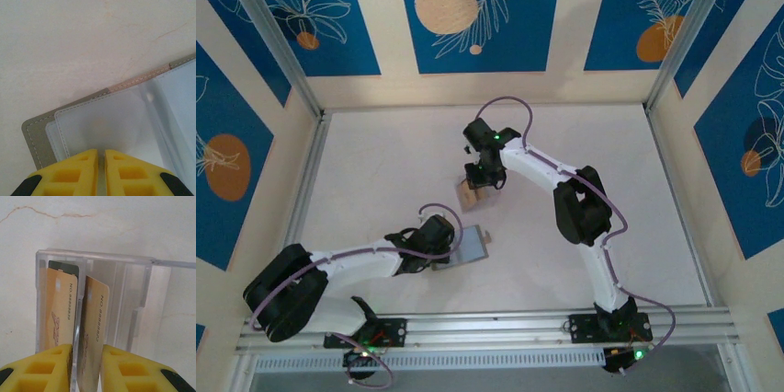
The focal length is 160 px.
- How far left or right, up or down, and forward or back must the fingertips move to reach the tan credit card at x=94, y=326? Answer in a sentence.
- The fingertips need to go 0.2 inches right, 0.7 inches up and 0.0 inches back.
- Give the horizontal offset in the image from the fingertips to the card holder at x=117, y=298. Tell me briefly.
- It comes to 1.1 inches right.
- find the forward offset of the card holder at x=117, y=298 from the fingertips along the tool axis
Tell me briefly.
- Around 2.1 inches forward.
